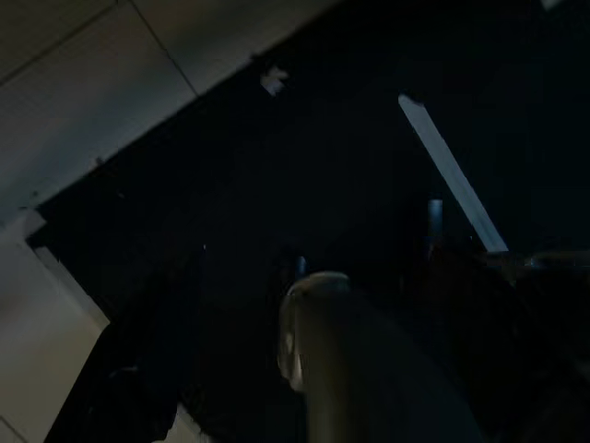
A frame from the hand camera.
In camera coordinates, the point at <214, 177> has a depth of 58 cm.
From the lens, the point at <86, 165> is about 55 cm away.
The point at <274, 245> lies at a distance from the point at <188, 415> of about 32 cm.
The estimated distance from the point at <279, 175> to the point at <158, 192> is 19 cm.
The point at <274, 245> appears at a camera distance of 61 cm.
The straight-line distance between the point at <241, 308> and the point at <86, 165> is 33 cm.
